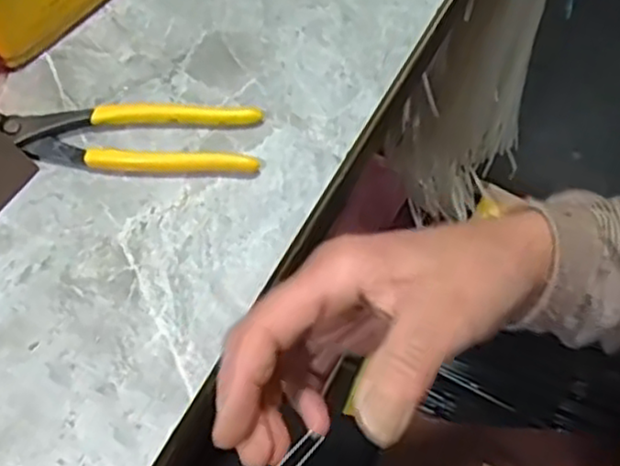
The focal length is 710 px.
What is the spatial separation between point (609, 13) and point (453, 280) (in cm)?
140.0

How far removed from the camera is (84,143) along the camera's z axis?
1.462ft

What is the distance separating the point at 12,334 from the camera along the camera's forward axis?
0.380 m

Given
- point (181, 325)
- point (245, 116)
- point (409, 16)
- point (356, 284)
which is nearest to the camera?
point (356, 284)

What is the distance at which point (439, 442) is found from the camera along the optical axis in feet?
1.776

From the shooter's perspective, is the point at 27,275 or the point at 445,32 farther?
the point at 445,32

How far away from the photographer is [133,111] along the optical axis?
0.446m

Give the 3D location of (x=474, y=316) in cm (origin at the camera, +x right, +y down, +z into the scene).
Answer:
(6.4, 3.2, 28.2)

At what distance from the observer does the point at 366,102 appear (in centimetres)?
47.1

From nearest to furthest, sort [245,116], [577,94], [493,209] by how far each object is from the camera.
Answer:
[245,116] < [493,209] < [577,94]

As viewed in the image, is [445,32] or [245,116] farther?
[445,32]

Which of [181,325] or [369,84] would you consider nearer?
[181,325]

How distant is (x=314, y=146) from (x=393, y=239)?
16.7 centimetres

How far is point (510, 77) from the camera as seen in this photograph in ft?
3.417

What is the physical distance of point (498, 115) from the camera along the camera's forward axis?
1.096 metres

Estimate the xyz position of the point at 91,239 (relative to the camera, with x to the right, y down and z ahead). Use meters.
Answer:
(-0.128, 0.004, 0.410)

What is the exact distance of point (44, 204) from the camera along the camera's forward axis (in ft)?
1.383

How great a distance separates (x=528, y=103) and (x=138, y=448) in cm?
147.0

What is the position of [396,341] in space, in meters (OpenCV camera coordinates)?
(0.032, 0.040, 0.266)

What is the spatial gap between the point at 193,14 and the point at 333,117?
0.139m

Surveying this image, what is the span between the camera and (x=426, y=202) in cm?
118.1

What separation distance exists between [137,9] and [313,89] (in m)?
0.151

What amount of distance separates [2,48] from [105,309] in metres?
0.203
